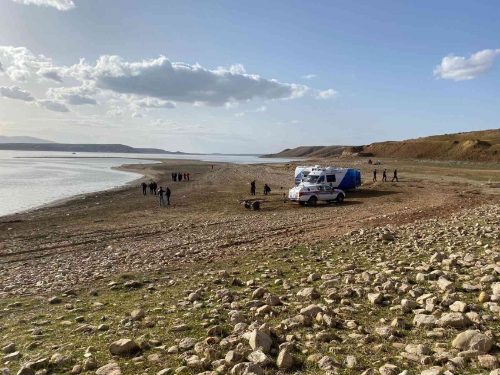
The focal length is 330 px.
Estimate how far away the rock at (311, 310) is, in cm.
558.2
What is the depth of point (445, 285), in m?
6.188
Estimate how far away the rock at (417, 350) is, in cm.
420.3
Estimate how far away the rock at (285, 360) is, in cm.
422.7
